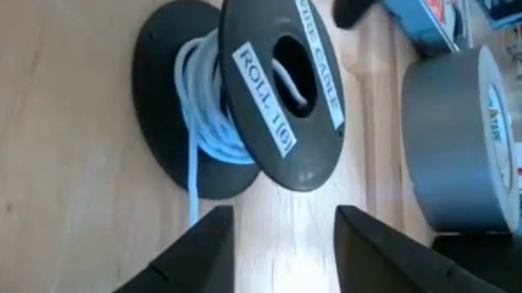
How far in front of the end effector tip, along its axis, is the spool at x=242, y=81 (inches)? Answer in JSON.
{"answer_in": 0.7}

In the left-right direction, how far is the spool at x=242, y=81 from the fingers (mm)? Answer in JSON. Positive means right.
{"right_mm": -11}

